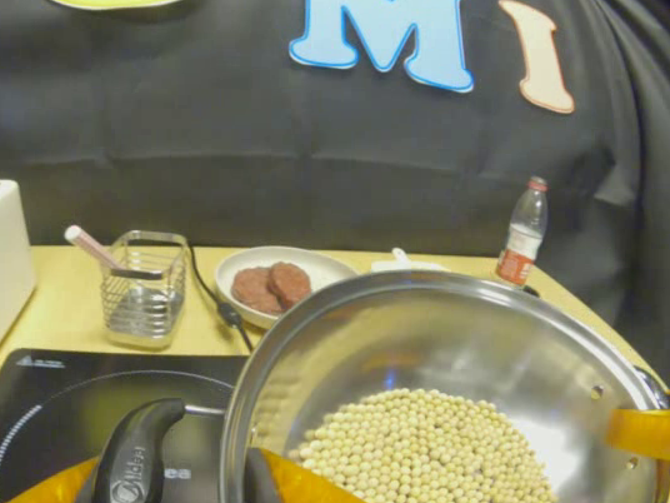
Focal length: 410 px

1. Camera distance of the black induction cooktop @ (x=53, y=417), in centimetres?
I'd estimate 21.2 cm.
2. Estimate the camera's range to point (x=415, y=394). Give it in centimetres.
Looks like 26.2 cm.
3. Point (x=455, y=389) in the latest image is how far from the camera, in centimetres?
Point (x=455, y=389) in the latest image sits about 27.5 cm away.
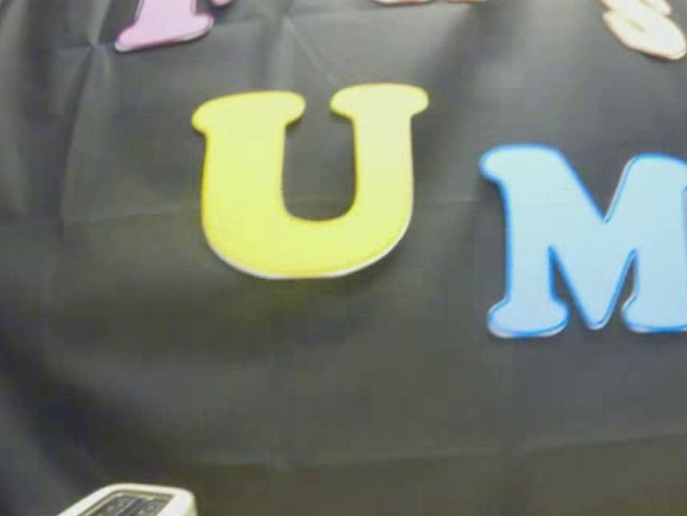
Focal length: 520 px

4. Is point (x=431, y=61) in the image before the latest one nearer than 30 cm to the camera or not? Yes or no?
No.
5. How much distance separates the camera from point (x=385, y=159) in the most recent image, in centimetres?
It's roughly 74.2 cm from the lens.
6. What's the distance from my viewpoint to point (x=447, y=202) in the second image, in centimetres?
Somewhere near 73.6 cm.
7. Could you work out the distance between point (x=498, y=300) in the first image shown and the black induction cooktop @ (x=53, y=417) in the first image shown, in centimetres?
Just about 34.9 cm.
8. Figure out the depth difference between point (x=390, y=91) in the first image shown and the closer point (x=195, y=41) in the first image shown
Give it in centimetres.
The gap is 14.6 cm.
